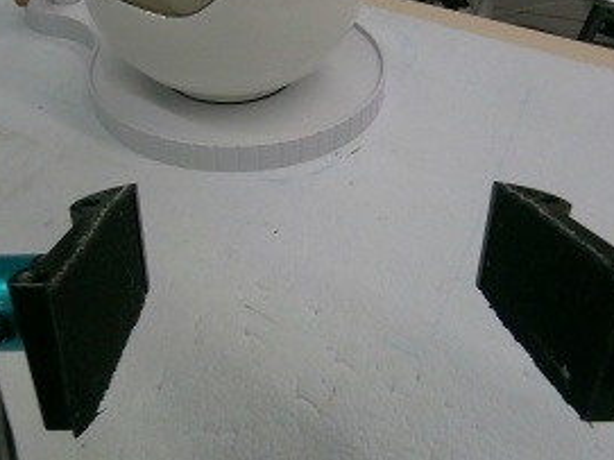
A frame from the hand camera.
**Question:** bowl visible?
**Answer:** yep

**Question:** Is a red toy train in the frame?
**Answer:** nope

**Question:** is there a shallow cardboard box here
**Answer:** nope

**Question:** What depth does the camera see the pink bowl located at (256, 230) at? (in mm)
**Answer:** I don't see any pink bowl in this image.

**Question:** Tell me if the spot at pixel (556, 209) is beyond 50 mm from the camera.
**Answer:** yep

